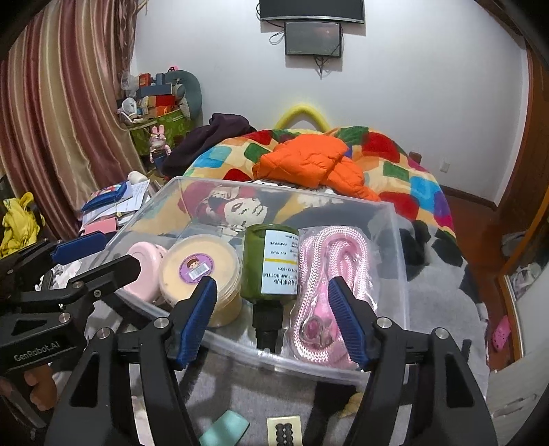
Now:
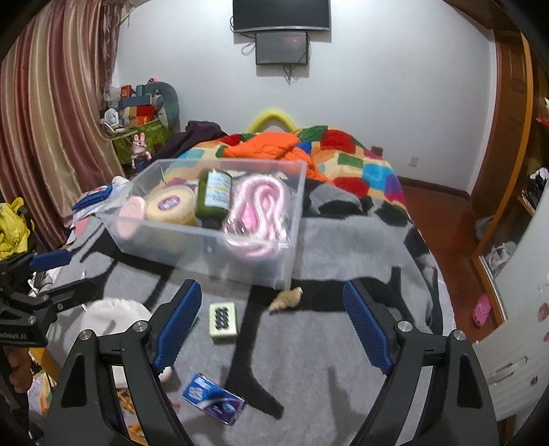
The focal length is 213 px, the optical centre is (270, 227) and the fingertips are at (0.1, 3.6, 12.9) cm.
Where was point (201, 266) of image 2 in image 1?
[247, 355]
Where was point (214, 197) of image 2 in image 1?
[277, 278]
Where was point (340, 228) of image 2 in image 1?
[423, 297]
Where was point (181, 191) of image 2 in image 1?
[215, 246]
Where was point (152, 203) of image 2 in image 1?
[170, 264]
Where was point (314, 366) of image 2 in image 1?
out of view
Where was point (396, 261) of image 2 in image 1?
[468, 333]
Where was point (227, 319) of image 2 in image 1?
[292, 436]
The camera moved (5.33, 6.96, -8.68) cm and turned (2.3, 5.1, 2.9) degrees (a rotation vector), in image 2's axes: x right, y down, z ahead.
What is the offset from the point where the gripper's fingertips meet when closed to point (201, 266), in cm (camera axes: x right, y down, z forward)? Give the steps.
In image 1: (247, 355)
Lens distortion: too large to triangulate
Depth by eye ≈ 22.4 cm
Right of the camera ≈ -7.6 cm
Down from the camera ≈ 4.3 cm
Offset = (right, down, depth) − fingertips = (-7.6, 4.3, 22.4) − (0.1, 3.6, 12.9) = (-7.7, 0.7, 9.5) cm
Between the fingers? no
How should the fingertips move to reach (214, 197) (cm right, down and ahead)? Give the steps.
In image 1: (277, 278)
Lens distortion: small
Corrected for the turn = (277, 278) rotated by (-2.3, -5.1, -2.9) degrees = (261, 287)
Disparity in y = 287 − 197 = 90 px
Pixels from centre = 287 − 227 = 60 px
Depth = (focal length × move down − pixels from centre × move ahead) ÷ disparity = (213 × 6.96 − 60 × (-8.68)) ÷ 90 = (1482.48 − (-520.8)) ÷ 90 = 2003.28 ÷ 90 = 22.3 cm
Right of the camera ≈ -6.0 cm
Down from the camera ≈ -3.3 cm
Offset = (right, down, depth) − fingertips = (-6.0, -3.3, 22.3) − (0.1, 3.6, 12.9) = (-6.1, -6.9, 9.4) cm
Between the fingers? no
